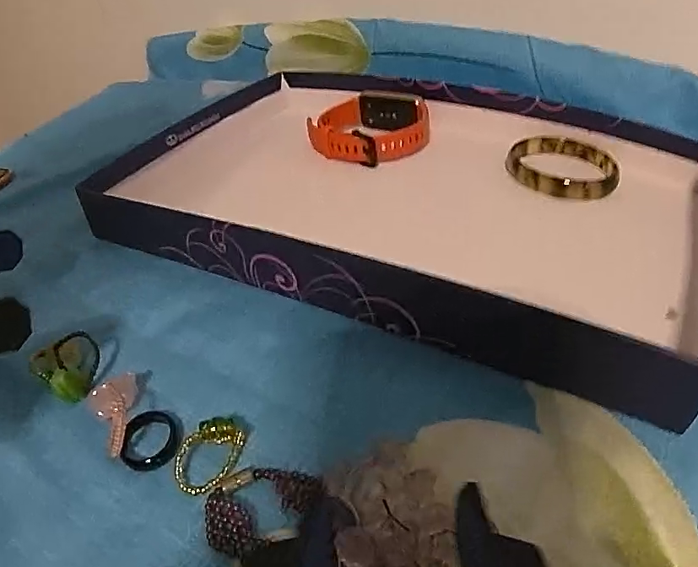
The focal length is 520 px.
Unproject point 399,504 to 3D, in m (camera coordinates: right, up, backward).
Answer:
(0.013, -0.058, -0.128)

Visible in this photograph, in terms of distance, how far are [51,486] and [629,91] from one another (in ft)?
1.340

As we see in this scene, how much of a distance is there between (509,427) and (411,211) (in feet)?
0.409

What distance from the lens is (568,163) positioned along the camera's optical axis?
0.884ft

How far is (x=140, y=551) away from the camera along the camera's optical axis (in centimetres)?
12.5

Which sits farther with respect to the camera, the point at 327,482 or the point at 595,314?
the point at 595,314

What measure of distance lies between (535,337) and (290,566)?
3.85 inches

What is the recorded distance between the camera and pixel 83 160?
1.207 feet

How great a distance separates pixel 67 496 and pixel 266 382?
79mm

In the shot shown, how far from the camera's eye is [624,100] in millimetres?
325

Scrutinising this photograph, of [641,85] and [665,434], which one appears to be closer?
[665,434]

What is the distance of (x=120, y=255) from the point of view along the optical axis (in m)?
0.248

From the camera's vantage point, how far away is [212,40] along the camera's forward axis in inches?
20.57

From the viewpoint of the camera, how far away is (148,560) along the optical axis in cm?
12.2

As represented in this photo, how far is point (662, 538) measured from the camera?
0.352 feet

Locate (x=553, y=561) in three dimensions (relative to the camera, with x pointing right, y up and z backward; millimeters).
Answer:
(51, -69, -109)

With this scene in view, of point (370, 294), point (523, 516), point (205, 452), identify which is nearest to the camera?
point (523, 516)

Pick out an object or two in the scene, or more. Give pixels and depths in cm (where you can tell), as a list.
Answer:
- orange watch (370, 126)
- green-gold bead ring (205, 455)
- shallow dark-blue box lid (555, 332): 13.9 cm
- mottled yellow-brown bangle (563, 168)
- black ring (150, 440)
